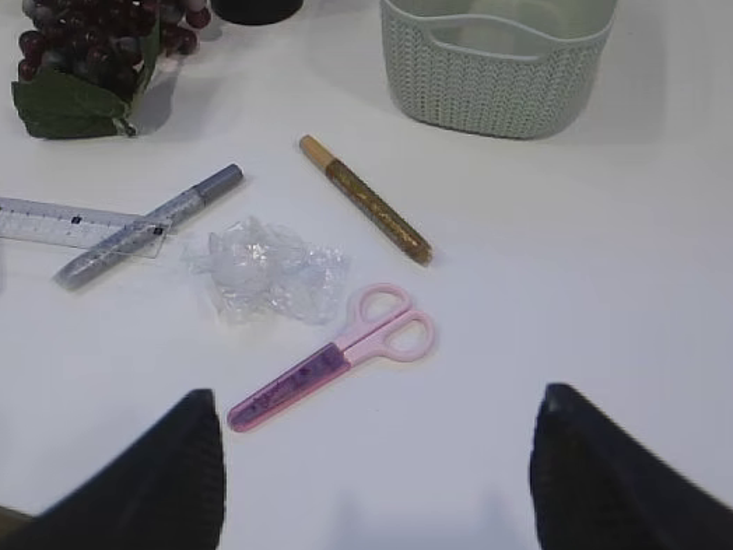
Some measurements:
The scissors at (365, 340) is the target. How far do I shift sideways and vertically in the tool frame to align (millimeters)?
2 millimeters to the left and 124 millimeters down.

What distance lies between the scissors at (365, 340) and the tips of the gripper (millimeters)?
Around 260 millimeters.

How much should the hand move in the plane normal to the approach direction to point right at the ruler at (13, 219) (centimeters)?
21.1 centimeters to the left and 7.4 centimeters down.

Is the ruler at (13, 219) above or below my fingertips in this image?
Above.

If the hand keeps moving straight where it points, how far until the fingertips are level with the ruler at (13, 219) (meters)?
Around 0.294 meters.

